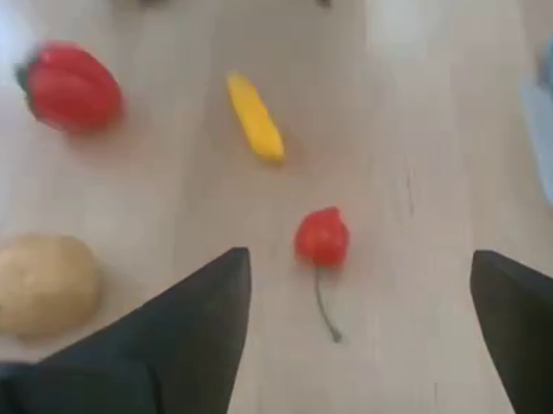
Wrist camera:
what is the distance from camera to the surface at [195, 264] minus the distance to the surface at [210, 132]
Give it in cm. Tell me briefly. Estimated -3.7 cm.
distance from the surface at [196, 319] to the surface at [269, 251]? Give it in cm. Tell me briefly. Approximately 14.3 cm.
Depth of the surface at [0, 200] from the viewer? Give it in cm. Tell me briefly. About 25.3 cm.
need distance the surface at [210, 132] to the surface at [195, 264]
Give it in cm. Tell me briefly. Roughly 7.8 cm in a straight line.
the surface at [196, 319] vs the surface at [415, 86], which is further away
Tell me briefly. the surface at [415, 86]
